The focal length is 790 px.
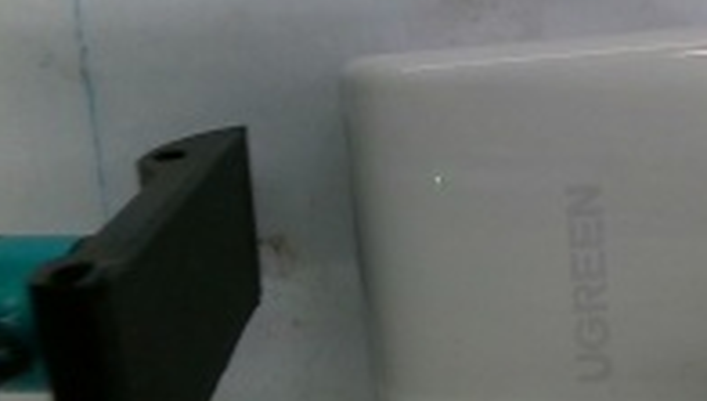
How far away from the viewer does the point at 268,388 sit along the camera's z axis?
0.113 meters

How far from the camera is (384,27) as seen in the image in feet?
0.337

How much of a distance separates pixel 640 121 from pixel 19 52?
81mm

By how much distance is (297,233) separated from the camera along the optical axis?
109 mm

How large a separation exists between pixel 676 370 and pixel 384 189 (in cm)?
3.5

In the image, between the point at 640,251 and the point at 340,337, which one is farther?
the point at 340,337

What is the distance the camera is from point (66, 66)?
0.109 metres

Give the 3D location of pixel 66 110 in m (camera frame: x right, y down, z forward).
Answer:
(-0.038, -0.012, 0.110)

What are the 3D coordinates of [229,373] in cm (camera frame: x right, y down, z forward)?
(-1.7, 2.4, 11.3)

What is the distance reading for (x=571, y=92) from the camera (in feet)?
0.240

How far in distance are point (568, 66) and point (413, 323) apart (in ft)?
0.098

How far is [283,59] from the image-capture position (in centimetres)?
10.5

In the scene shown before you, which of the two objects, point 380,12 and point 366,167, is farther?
point 380,12

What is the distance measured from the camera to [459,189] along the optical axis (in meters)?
0.077

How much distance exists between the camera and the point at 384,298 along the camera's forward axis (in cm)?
8.1

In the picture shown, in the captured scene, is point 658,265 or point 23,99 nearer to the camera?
point 658,265
